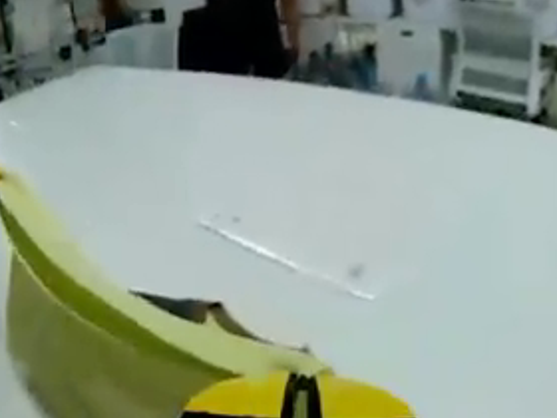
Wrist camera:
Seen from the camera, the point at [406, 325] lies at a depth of 15.7in.
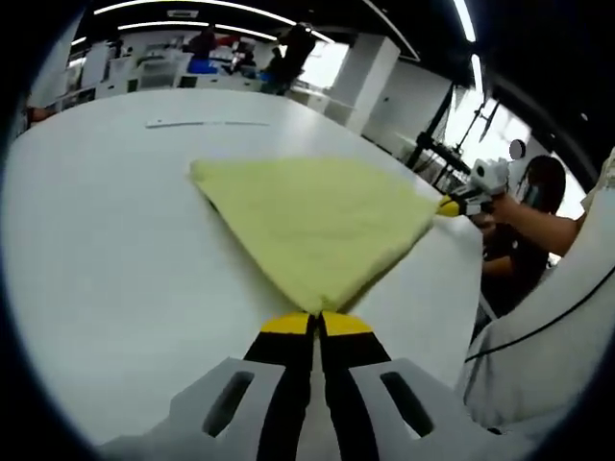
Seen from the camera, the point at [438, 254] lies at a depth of 10.9in.
